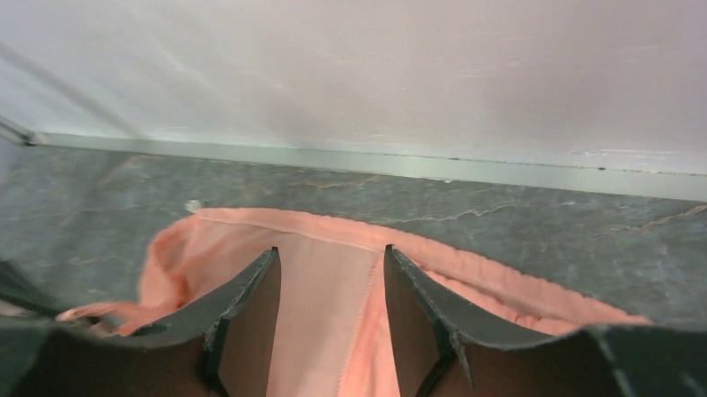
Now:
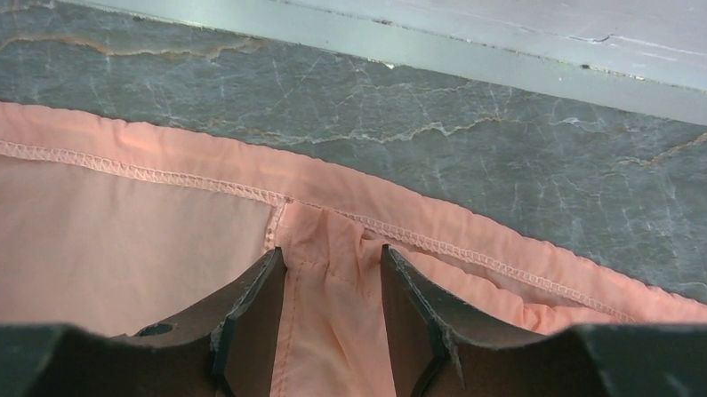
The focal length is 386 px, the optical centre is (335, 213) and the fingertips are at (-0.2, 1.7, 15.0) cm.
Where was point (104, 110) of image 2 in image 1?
[314, 211]
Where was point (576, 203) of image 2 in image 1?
[572, 255]
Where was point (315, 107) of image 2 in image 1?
[405, 204]
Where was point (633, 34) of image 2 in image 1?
[611, 146]
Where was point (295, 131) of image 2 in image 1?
[395, 217]
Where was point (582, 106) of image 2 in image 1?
[579, 193]
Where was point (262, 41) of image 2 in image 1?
[384, 176]
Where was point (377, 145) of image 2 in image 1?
[436, 222]
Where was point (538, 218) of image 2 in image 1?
[540, 264]
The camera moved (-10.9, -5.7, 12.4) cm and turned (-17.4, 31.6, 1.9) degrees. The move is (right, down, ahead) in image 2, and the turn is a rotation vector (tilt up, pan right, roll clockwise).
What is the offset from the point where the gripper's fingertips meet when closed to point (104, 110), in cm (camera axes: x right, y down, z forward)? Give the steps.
Same point in image 1: (314, 211)
Lens distortion: small
Corrected for the turn = (314, 211) rotated by (17.4, -31.6, -1.9) degrees = (54, 77)
Disparity in x = 54 - 104 = -50 px
Pixels from centre = 54 - 335 = -281 px
Depth = (focal length * move right - pixels from centre * move ahead) / disparity = (386 * (-10.9) - (-281) * 12.4) / (-50) = (-4207.4 - (-3484.4)) / (-50) = -723 / (-50) = 14.5 cm
Right of the camera ~ -8.8 cm
Down from the camera ~ -3.9 cm
Offset = (right, down, depth) - fingertips = (-8.8, -3.9, 14.5) - (-0.2, 1.7, 15.0) = (-8.6, -5.6, -0.5) cm
Is that point where the fingertips would close? no
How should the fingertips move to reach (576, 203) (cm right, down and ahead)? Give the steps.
Same point in image 1: (572, 255)
Lens distortion: small
Corrected for the turn = (572, 255) rotated by (17.4, -31.6, -1.9) degrees = (334, 133)
Disparity in x = 334 - 576 = -242 px
Pixels from centre = 334 - 335 = -1 px
Depth = (focal length * move right - pixels from centre * move ahead) / disparity = (386 * (-10.9) - (-1) * 12.4) / (-242) = (-4207.4 - (-12.4)) / (-242) = -4195 / (-242) = 17.3 cm
Right of the camera = (x - centre x) * depth / focal length = (576 - 335) * 17.3 / 386 = 10.8 cm
Down from the camera = (y - centre y) * depth / focal length = (203 - 213) * 17.3 / 386 = -0.4 cm
Offset = (right, down, depth) - fingertips = (10.8, -0.4, 17.3) - (-0.2, 1.7, 15.0) = (11.0, -2.1, 2.3) cm
Is that point where the fingertips would close? no
